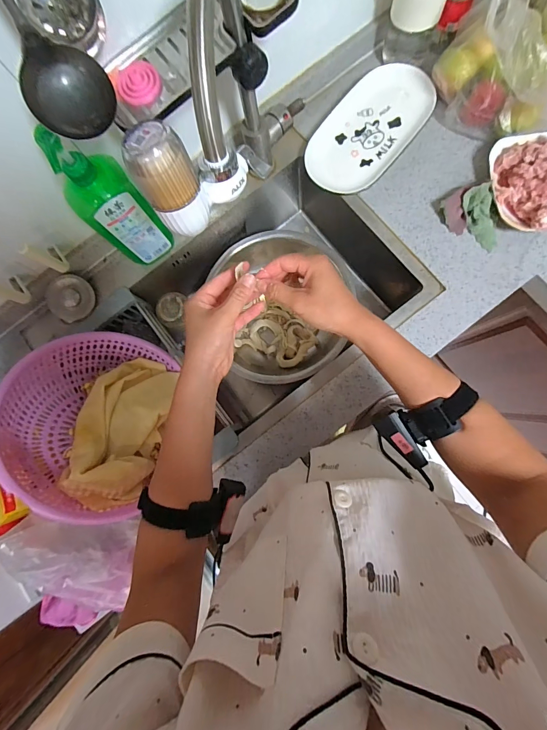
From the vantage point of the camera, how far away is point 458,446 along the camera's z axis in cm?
33.7

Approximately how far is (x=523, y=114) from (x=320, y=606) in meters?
0.742

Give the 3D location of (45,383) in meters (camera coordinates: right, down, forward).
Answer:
(-0.392, 0.029, 0.580)

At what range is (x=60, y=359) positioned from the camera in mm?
585

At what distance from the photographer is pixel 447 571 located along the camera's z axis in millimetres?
251

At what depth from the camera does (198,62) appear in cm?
29.1

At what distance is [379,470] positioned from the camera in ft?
1.490

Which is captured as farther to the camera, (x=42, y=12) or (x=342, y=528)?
(x=42, y=12)

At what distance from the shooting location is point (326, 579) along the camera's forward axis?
0.836ft

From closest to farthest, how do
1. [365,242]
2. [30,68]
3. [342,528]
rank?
[342,528], [30,68], [365,242]

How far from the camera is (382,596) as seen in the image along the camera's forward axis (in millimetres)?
246

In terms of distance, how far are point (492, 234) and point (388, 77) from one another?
0.360 metres

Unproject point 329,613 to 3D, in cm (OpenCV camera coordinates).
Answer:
(3.8, 17.0, 24.1)

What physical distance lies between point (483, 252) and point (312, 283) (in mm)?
403

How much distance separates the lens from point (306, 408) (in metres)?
0.593

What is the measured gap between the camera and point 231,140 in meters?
0.616

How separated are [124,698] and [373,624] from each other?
0.588ft

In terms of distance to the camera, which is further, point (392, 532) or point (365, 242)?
point (365, 242)

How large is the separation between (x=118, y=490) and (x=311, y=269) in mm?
440

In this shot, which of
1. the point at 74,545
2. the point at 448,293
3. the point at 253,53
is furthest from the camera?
the point at 448,293

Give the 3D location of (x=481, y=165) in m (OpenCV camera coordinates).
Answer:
(0.377, -0.363, 0.602)

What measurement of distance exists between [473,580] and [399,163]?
0.651m

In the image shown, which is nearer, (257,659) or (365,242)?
(257,659)
